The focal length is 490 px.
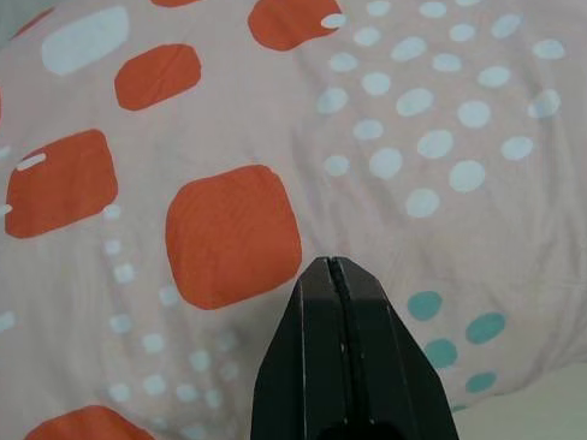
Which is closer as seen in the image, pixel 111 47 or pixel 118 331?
pixel 118 331

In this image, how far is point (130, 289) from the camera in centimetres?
19.9

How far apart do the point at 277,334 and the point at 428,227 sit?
0.423 ft

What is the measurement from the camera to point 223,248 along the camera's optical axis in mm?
199

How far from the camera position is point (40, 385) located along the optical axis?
19.6cm

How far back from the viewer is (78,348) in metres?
0.20

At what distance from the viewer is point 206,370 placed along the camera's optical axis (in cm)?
19.6

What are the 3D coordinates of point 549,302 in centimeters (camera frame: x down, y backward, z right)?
(3.5, -20.5, 10.8)

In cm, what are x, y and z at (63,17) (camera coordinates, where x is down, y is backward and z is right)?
(-12.2, -28.5, -13.8)

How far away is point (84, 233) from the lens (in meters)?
0.21

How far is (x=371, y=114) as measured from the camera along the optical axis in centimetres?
20.9

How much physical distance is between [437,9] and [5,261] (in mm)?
226

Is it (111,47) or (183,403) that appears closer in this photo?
(183,403)

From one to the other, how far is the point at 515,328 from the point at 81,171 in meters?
0.20

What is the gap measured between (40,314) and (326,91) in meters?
0.15

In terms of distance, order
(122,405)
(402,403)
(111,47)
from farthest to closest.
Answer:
(111,47) > (122,405) > (402,403)

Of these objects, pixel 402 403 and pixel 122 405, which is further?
pixel 122 405

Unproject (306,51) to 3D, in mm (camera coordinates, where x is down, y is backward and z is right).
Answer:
(-80, -225, 6)

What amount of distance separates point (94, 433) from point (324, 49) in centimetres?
19.2

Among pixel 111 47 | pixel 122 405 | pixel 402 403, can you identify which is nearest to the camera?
pixel 402 403

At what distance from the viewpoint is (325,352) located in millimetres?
75

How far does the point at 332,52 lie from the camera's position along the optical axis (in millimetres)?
223

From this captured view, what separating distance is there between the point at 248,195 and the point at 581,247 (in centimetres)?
14.0
